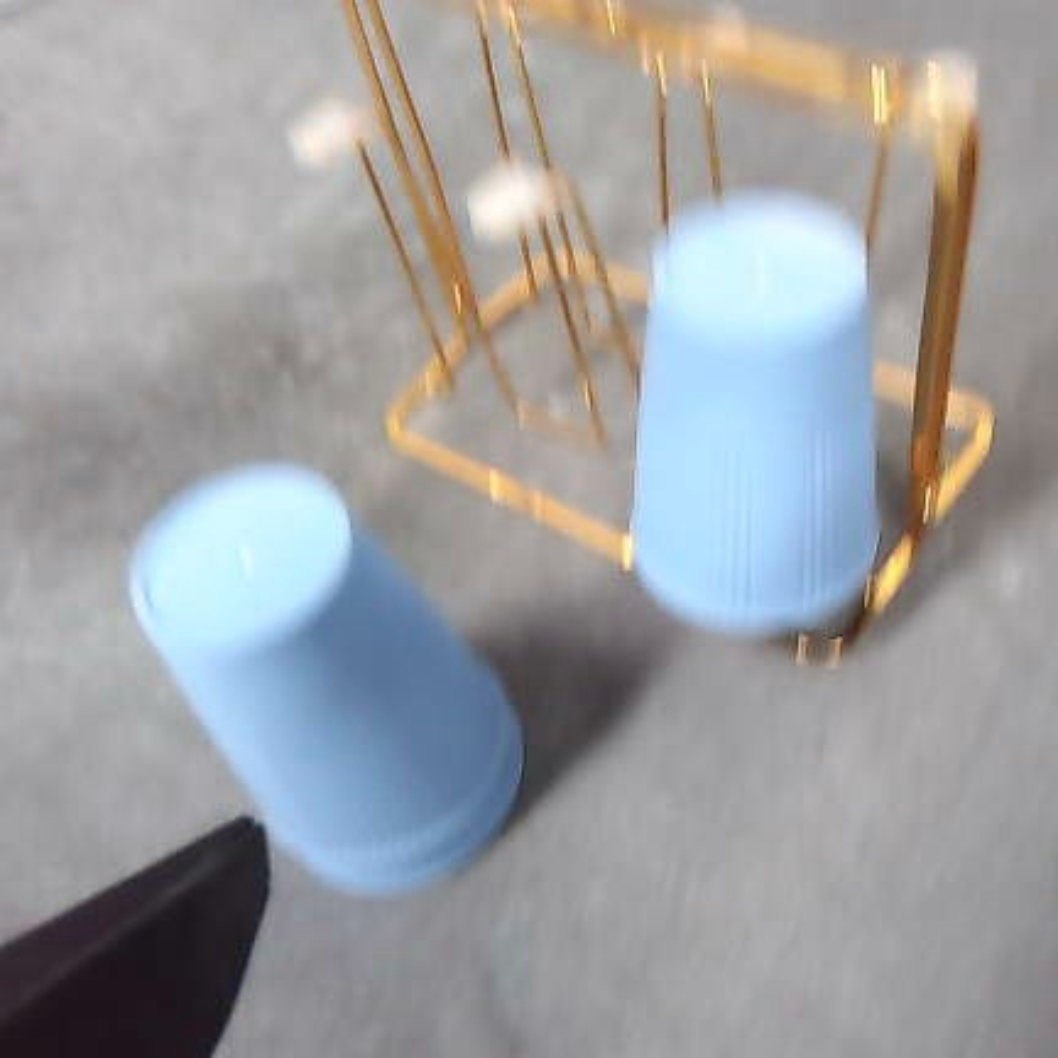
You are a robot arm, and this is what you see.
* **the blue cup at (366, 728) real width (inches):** 2.6
